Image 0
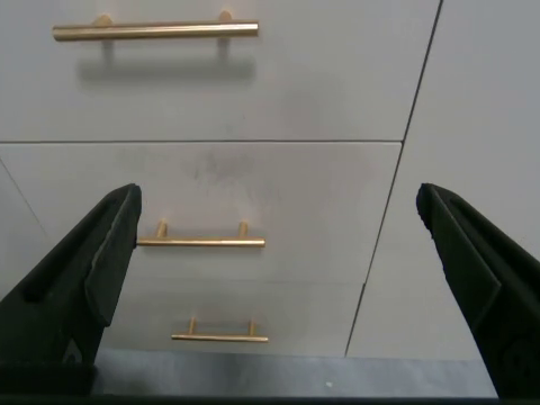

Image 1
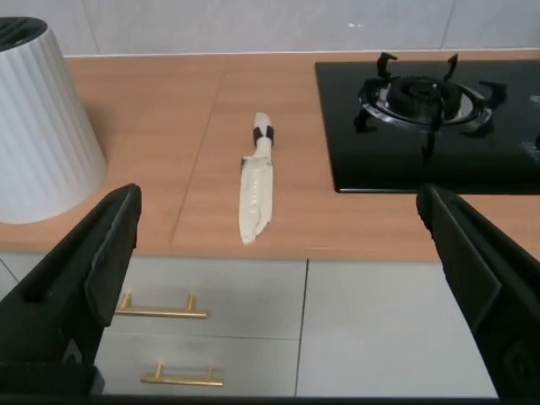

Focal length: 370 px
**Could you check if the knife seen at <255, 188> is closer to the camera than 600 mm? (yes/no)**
yes

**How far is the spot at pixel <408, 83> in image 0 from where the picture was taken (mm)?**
roughly 291 mm

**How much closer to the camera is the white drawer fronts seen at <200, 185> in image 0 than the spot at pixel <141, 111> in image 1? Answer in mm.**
273 mm

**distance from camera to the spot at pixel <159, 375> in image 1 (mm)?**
roughly 679 mm

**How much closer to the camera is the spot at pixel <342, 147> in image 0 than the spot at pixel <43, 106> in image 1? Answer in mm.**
54 mm

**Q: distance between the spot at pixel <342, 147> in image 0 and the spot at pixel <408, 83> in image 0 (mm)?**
roughly 75 mm

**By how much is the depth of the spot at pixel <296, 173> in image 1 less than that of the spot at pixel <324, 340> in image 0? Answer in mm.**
85 mm

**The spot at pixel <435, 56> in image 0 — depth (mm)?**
roughly 277 mm

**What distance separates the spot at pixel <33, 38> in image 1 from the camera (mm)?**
roughly 366 mm

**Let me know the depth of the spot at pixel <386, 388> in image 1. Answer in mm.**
roughly 729 mm

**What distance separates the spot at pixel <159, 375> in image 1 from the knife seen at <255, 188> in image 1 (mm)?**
roughly 451 mm

